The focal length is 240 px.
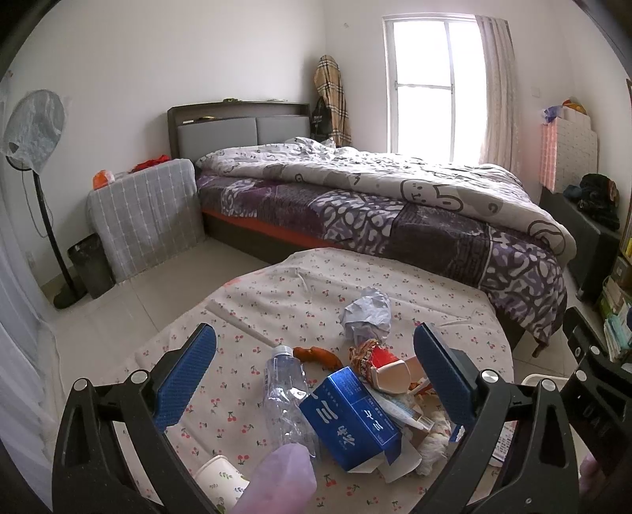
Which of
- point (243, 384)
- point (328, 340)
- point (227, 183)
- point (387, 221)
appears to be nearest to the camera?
point (243, 384)

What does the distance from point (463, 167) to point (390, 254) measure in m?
1.278

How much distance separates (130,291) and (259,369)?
1042 millimetres

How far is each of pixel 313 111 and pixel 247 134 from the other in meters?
0.935

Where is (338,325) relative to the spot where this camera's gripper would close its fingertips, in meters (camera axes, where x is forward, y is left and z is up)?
(0.293, -0.040, -0.083)

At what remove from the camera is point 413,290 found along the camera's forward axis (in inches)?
19.06

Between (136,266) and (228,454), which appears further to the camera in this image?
(136,266)

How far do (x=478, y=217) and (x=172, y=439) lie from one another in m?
0.849

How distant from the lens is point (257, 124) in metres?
1.824

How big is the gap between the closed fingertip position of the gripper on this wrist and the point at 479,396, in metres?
0.092

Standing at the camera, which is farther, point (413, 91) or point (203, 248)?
point (413, 91)

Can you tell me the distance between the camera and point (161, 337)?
386mm

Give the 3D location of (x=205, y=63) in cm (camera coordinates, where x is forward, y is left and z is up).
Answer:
(133.2, 89.6, 158.2)

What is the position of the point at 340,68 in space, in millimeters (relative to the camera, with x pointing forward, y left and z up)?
(2293, -298, 2309)

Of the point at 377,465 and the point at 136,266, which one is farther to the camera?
the point at 136,266

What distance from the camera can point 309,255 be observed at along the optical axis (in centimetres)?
64.3

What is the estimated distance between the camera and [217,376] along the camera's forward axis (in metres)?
0.327

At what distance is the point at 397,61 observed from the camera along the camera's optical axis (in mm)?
1947

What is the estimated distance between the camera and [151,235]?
1115 mm

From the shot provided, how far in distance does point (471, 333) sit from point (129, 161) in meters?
1.966

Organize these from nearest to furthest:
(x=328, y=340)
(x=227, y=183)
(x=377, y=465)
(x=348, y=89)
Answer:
1. (x=377, y=465)
2. (x=328, y=340)
3. (x=227, y=183)
4. (x=348, y=89)

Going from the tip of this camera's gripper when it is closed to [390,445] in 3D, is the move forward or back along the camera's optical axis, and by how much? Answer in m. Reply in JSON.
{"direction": "forward", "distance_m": 0.058}

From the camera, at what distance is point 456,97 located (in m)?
1.792

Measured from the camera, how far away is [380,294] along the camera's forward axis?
15.69 inches

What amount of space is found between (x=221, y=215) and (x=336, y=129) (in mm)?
1870

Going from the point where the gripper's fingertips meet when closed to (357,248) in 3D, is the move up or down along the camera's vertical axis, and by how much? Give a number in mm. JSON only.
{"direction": "up", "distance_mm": 66}

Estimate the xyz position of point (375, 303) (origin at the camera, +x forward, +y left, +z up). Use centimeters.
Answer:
(38.1, -9.5, -7.1)
